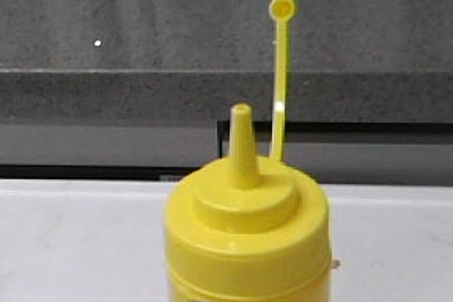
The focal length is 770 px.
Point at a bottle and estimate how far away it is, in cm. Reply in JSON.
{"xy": [247, 219], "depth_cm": 26.7}
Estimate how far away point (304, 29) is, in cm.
59.7
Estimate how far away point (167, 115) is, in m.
0.57
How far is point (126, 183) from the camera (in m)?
0.60
